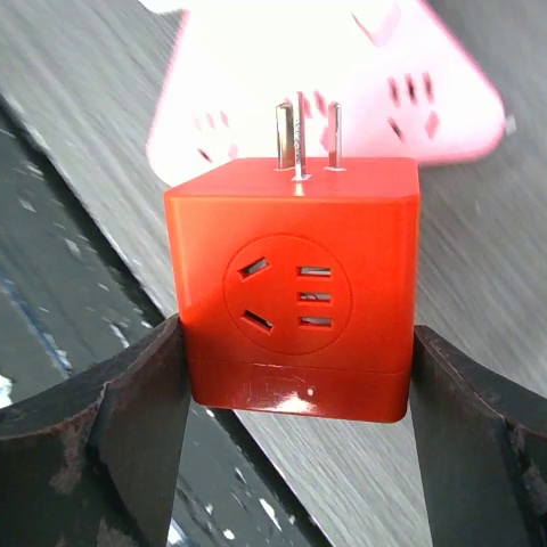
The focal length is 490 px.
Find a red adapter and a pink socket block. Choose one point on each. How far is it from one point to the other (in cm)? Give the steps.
Red adapter: at (294, 227), depth ≈ 11.1 cm
Pink socket block: at (382, 62), depth ≈ 18.4 cm
Gap across the image ≈ 7.5 cm
Depth gap = 18.4 - 11.1 = 7.3 cm
Total distance = √(gap across the image² + depth gap²) = √(7.5² + 7.3²) = 10.5 cm
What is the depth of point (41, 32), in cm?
27.3
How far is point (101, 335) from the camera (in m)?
0.276
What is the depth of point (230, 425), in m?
0.261
